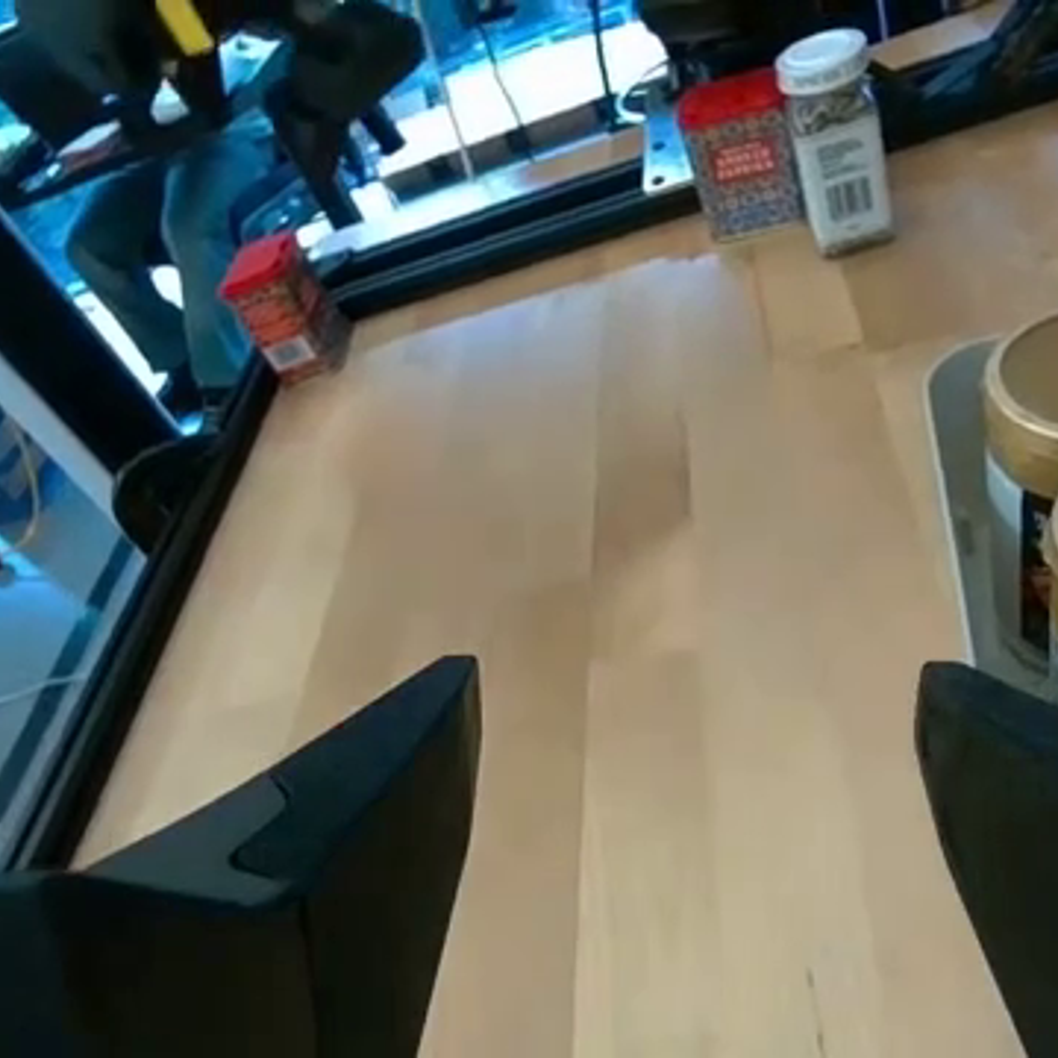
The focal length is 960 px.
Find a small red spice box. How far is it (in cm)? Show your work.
Position in the image: (280, 304)
Edges: (246, 249), (324, 370)
Size in the image = √((324 - 246)² + (370 - 249)²) = 144 px
Real size ≈ 9.3 cm
Depth = focal length · real size / size in the image = 960 · 9.3 / 144 = 62.0 cm
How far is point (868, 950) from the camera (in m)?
0.275
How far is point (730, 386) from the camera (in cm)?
48.2
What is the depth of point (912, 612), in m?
0.350
